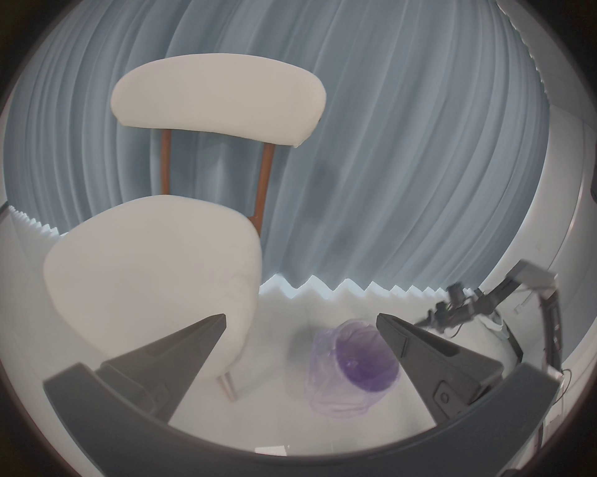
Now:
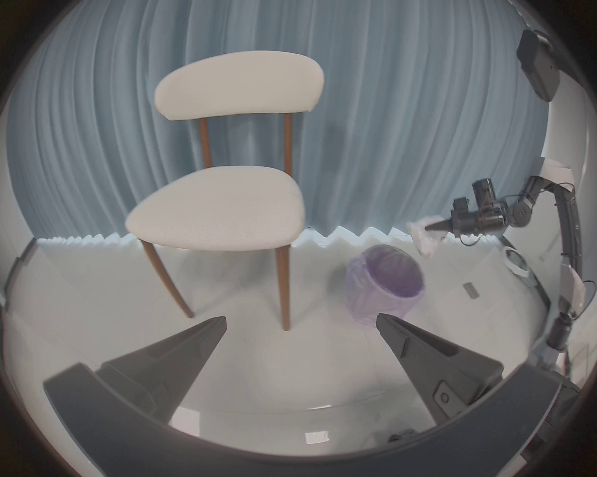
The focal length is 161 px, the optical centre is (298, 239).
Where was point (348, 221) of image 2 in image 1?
[323, 272]
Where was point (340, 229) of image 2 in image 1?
[313, 279]
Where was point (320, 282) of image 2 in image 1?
[280, 345]
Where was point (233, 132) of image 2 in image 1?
[203, 153]
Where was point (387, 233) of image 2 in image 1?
[364, 288]
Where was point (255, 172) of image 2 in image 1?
[207, 217]
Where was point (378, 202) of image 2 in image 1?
[359, 258]
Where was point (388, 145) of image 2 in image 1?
[383, 198]
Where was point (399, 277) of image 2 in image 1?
[372, 351]
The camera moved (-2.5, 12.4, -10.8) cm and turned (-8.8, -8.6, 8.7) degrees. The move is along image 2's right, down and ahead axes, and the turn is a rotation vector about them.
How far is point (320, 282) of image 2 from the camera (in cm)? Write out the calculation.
Match in image 1: (280, 345)
Lens distortion: too large to triangulate
Depth: about 71.4 cm
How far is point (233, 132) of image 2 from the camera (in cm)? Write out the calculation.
Match in image 1: (203, 153)
Lens distortion: too large to triangulate
Depth: about 53.4 cm
